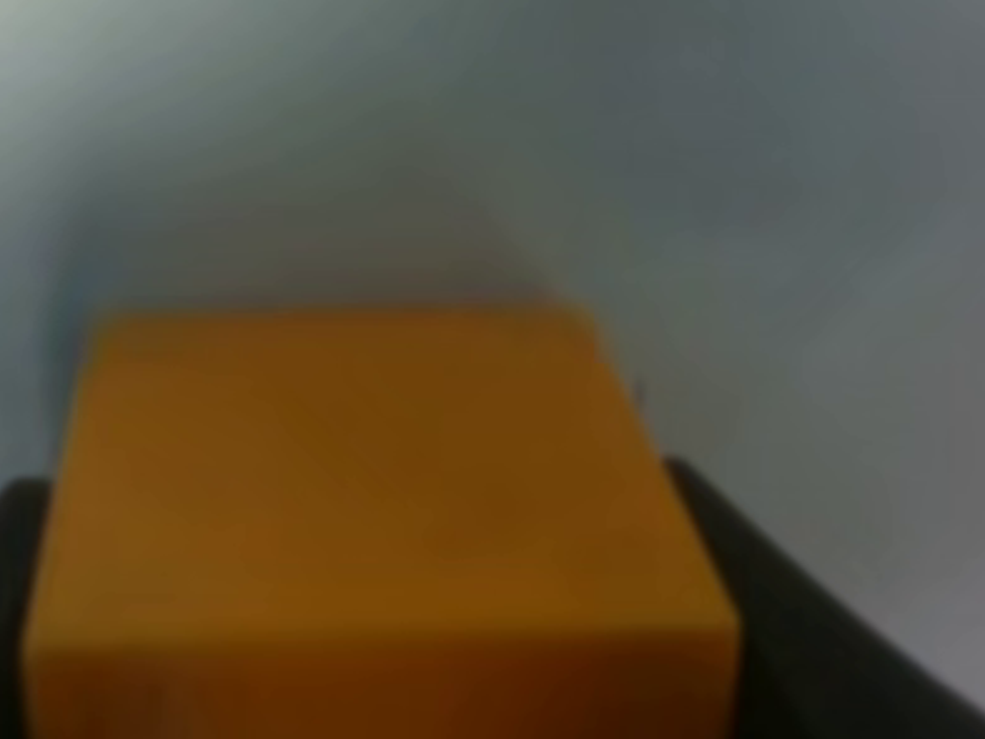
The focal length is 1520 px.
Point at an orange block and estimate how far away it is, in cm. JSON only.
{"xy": [387, 537], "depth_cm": 9.7}
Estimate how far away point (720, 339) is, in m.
0.129
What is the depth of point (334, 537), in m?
0.097
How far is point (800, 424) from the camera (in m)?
0.132
